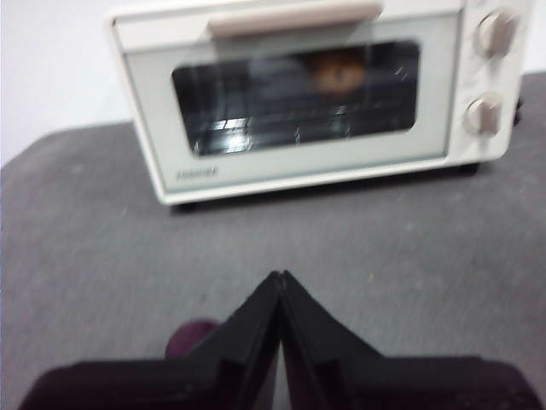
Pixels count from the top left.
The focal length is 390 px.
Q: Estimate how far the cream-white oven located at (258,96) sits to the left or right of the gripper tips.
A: left by 0.8 inches
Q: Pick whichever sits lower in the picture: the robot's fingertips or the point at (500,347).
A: the point at (500,347)
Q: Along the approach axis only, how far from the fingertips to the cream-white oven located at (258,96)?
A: 10.4 inches
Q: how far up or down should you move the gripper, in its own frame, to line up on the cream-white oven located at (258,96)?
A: up by 1.6 inches
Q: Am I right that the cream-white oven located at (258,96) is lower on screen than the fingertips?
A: no
